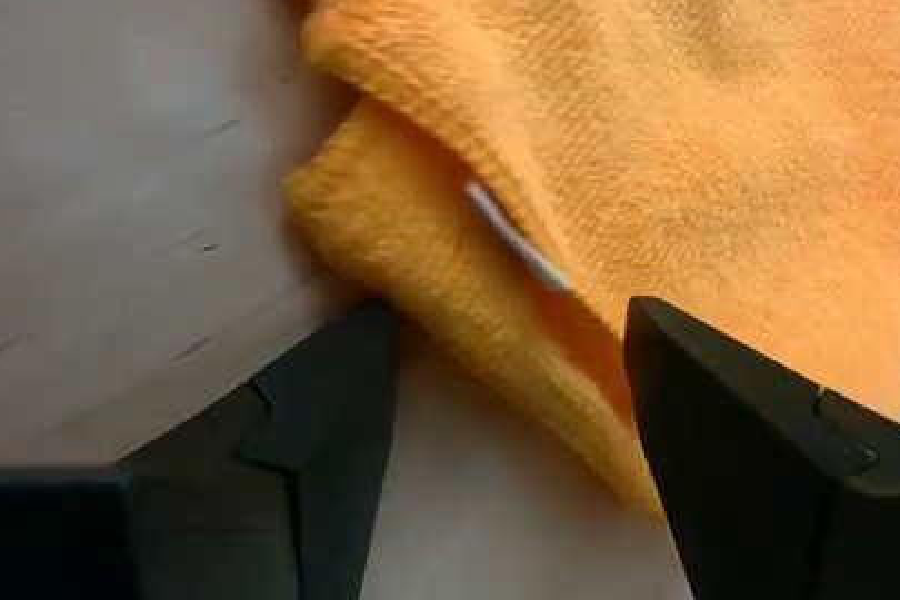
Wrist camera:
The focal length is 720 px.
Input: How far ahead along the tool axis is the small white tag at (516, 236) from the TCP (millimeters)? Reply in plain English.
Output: In the pointing direction, the distance still to close between the jaws and the small white tag at (516, 236) is 5 mm.
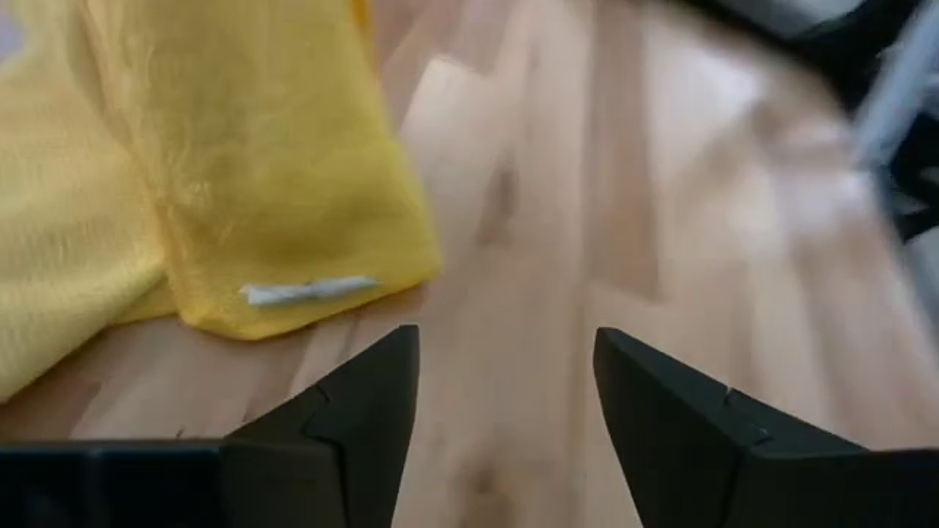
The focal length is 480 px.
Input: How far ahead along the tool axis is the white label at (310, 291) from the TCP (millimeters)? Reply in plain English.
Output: In the pointing direction, the distance still to close between the jaws and the white label at (310, 291) is 39 mm.
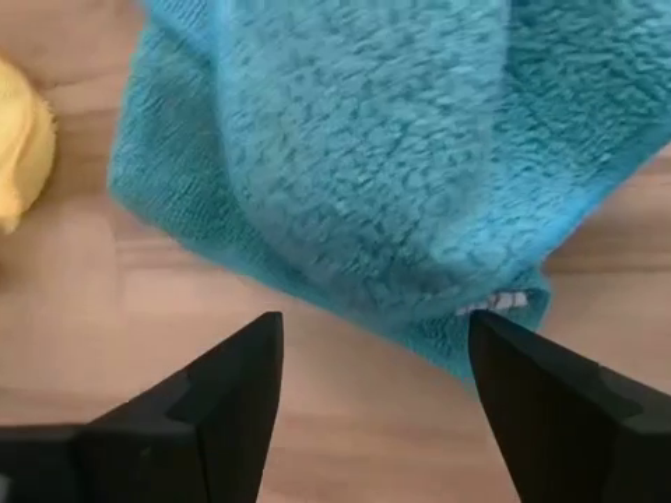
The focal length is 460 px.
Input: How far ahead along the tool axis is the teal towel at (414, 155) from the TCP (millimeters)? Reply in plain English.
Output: In the pointing direction, the distance still to close between the jaws and the teal towel at (414, 155) is 6 mm.
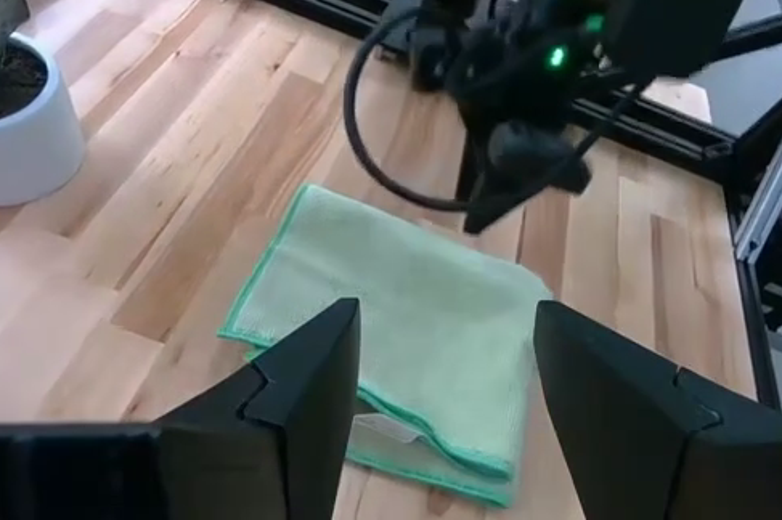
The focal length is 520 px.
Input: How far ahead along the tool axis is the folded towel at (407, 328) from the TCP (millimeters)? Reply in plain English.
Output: In the pointing direction, the distance still to close between the jaws and the folded towel at (407, 328) is 246 mm.
